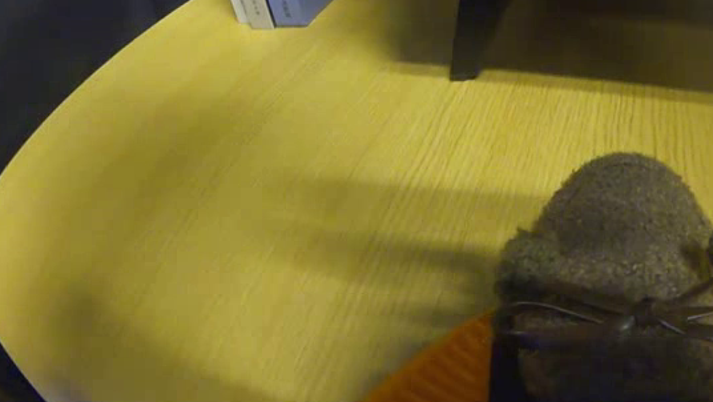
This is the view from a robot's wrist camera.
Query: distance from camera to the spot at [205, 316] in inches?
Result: 8.2
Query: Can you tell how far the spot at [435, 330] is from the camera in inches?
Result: 6.8
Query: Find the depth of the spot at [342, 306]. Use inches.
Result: 7.6
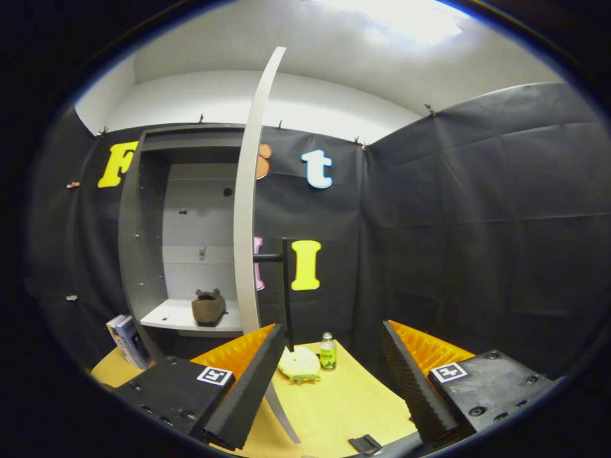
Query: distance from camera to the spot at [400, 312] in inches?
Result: 33.2
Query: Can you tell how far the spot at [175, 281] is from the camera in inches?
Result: 27.0
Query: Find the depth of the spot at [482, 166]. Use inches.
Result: 20.5
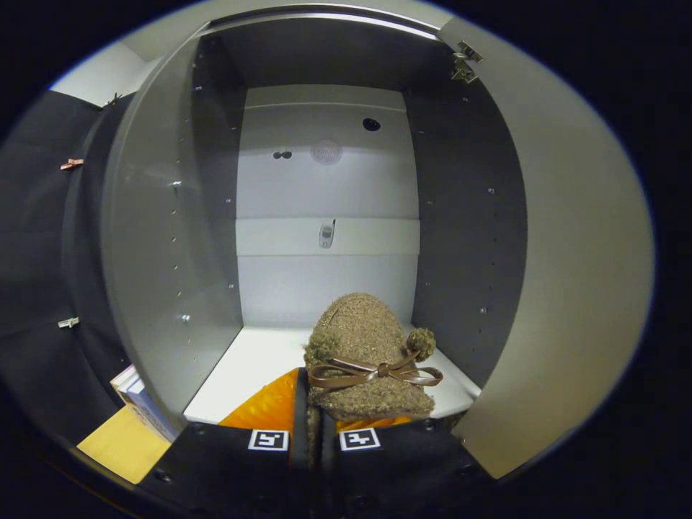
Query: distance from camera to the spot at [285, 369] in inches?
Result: 11.1
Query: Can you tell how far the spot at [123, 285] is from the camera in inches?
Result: 4.5
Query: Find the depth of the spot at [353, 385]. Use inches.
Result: 4.4
